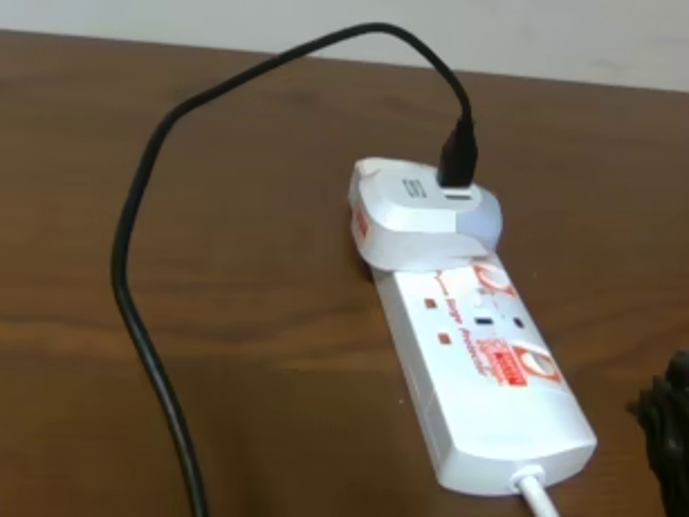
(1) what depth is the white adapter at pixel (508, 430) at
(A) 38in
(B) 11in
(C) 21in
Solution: (B)
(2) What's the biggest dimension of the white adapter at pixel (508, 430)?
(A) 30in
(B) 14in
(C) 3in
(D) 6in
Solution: (D)
